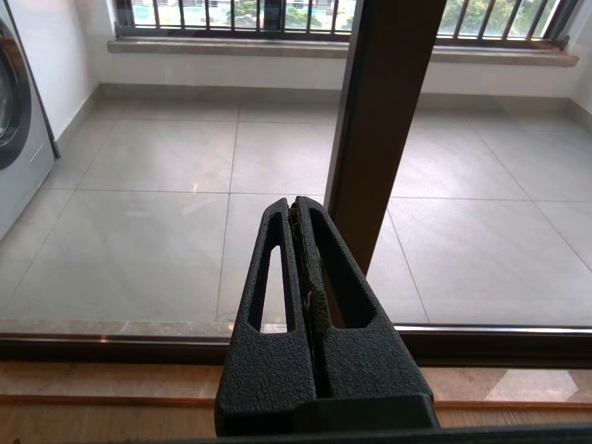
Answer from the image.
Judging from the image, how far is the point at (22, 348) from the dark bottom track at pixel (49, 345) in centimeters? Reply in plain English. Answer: I get 7.0cm.
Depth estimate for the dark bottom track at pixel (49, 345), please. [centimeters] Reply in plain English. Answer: 88.3cm, roughly.
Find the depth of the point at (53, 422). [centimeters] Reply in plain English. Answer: Close to 80.6cm.
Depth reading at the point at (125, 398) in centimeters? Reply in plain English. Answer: About 84.1cm.
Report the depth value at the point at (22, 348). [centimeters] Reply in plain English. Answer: 88.5cm from the camera.
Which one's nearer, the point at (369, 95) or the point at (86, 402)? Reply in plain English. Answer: The point at (369, 95), it seems.
